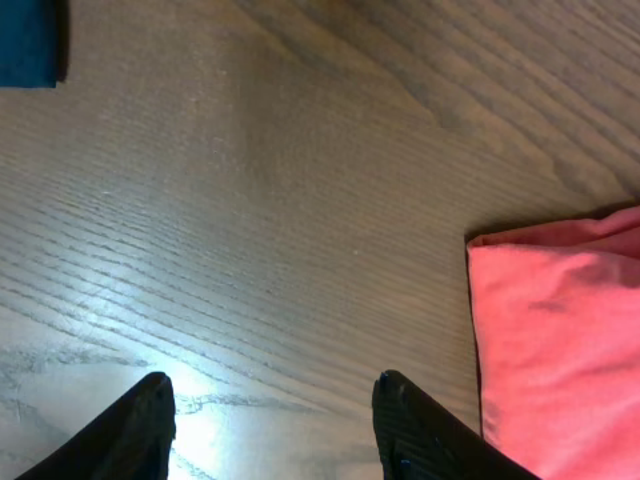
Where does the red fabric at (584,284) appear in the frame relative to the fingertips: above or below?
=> In the frame, the red fabric at (584,284) is above the fingertips.
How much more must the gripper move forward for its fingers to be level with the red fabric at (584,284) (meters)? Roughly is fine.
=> About 0.15 meters, forward only.
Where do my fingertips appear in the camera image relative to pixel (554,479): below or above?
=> The fingertips appear above pixel (554,479) in the camera image.
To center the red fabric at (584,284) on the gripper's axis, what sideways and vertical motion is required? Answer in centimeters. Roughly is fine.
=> You'd move 19 centimeters right and 6 centimeters down.
